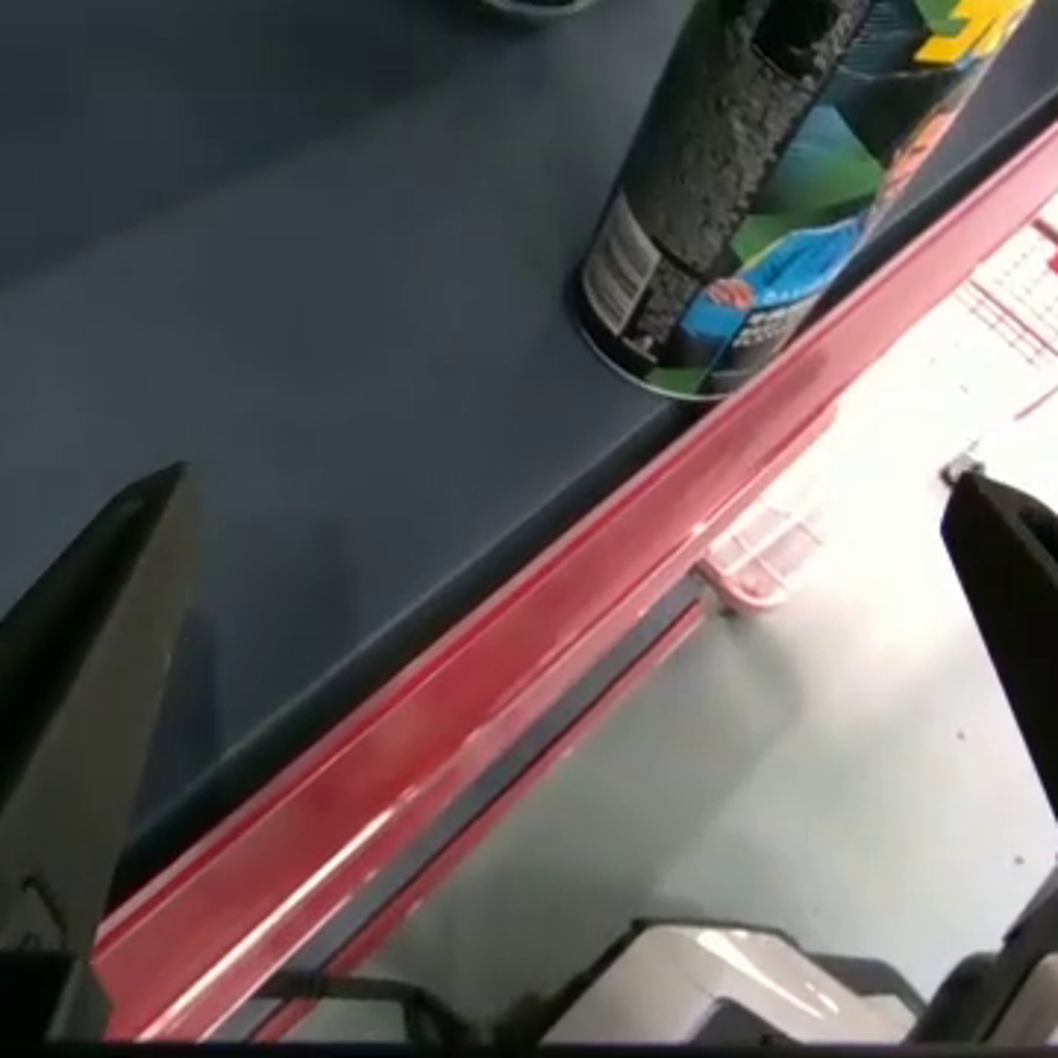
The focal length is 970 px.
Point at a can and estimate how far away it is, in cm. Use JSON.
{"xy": [812, 89], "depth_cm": 19.8}
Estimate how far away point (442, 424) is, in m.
0.263
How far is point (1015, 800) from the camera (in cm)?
133.1
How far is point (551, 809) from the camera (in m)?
1.142
